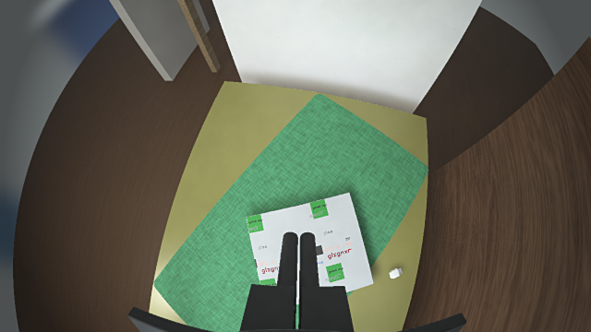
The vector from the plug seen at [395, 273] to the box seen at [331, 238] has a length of 17.2 cm.
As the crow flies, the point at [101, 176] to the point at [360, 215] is 199.8 cm.
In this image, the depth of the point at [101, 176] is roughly 129.1 cm.
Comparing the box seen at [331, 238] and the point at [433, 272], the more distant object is the point at [433, 272].
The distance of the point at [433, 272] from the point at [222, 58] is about 203.0 cm.
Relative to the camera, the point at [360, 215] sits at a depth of 44.7 cm.
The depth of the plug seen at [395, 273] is 38.8 cm.
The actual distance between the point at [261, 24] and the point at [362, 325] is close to 78.1 cm.
